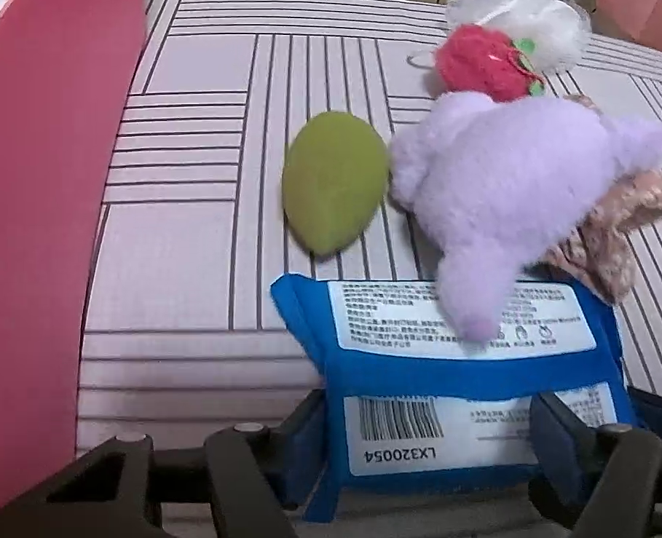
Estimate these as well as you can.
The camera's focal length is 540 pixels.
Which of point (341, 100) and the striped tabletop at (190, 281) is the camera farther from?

point (341, 100)

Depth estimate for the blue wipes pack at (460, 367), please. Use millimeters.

160 millimeters

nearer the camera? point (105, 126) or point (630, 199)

point (630, 199)

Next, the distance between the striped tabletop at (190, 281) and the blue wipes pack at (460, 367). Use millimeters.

101 millimeters

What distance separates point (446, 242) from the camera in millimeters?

174 millimeters

